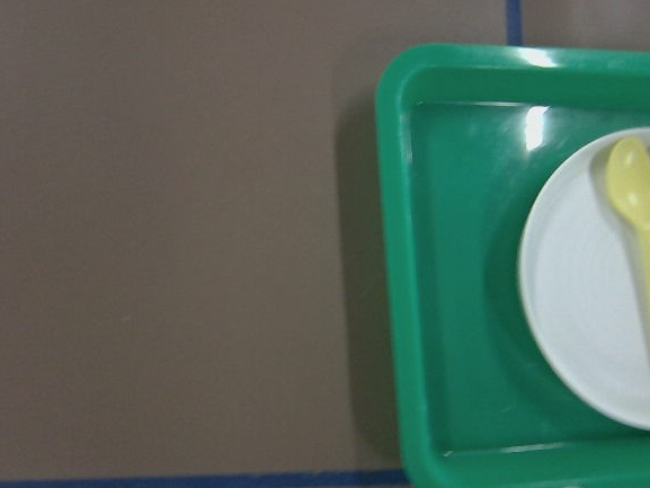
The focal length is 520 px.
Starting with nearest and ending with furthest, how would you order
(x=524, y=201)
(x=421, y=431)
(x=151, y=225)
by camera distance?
(x=421, y=431) < (x=151, y=225) < (x=524, y=201)

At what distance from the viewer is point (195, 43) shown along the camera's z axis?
29.5cm

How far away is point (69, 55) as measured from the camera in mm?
284

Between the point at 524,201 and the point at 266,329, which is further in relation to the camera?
the point at 524,201

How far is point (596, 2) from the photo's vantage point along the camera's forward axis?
1.103 feet

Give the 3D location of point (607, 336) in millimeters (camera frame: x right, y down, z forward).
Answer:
(162, 53, 300)

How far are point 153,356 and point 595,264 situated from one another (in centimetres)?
25.3

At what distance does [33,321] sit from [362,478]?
195mm

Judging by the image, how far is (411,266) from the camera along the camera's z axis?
27.0 centimetres

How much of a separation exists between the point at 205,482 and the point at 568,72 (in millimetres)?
295

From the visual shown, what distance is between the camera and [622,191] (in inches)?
12.02

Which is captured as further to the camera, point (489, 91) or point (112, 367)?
point (489, 91)

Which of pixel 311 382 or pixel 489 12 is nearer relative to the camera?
pixel 311 382

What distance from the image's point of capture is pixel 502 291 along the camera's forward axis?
0.302 metres

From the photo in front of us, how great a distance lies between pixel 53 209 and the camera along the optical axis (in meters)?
0.277

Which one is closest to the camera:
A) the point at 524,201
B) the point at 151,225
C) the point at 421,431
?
the point at 421,431

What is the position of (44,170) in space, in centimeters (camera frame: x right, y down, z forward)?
(-14.9, -3.9, 27.8)

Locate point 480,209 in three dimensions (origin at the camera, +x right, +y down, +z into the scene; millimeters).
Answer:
(90, -20, 304)

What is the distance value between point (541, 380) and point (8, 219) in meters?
0.305

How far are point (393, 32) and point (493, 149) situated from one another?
0.300 feet

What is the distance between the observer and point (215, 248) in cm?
28.7

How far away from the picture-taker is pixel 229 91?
0.295 meters
